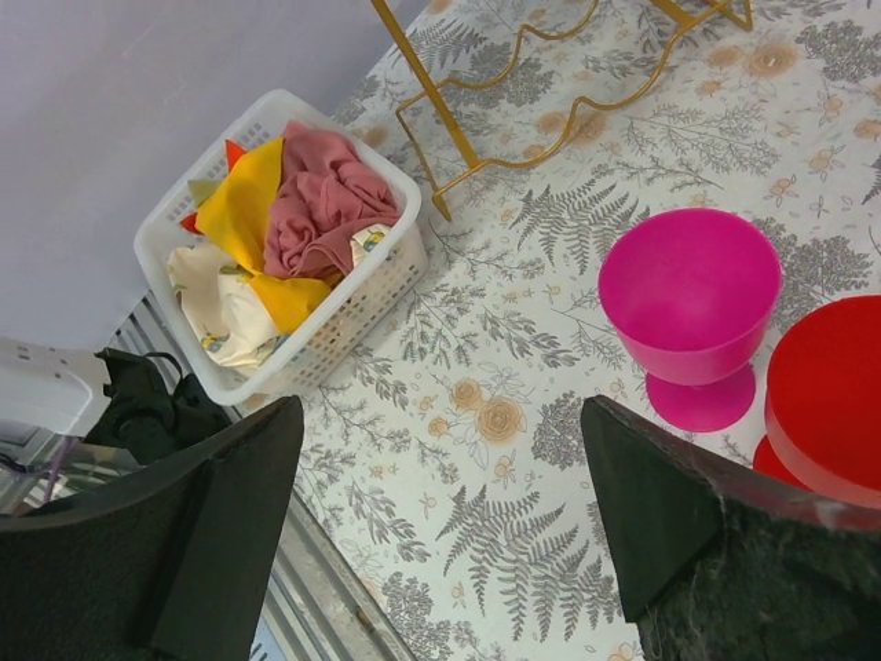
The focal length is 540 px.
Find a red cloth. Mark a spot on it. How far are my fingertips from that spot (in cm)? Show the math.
Where the fingertips would meet: at (442, 404), depth ≈ 14.9 cm
Red cloth: at (332, 196), depth ≈ 50.5 cm
Ahead = object depth − fingertip depth = 50.5 − 14.9 = 35.6 cm
Right of the fingertips ≈ -10.5 cm
Down from the fingertips ≈ -15.1 cm
Total distance = √(ahead² + right² + down²) = √(35.6² + (-10.5)² + (-15.1)²) = 40.1 cm
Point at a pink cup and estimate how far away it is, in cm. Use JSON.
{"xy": [693, 278], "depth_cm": 32.6}
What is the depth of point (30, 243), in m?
0.66
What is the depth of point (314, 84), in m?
0.79
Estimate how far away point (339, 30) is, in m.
0.77
